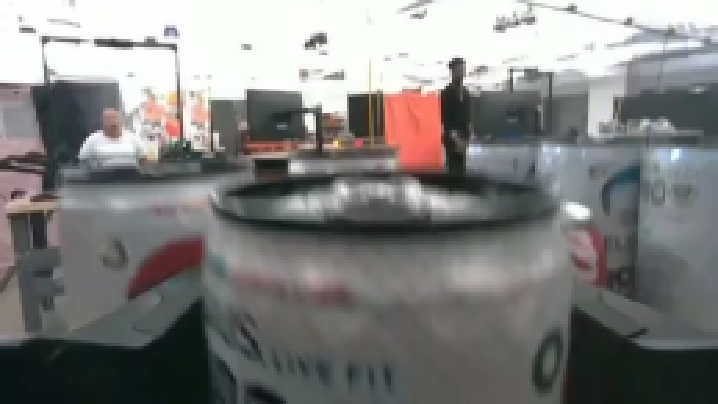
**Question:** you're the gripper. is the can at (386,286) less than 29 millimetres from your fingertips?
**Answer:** nope

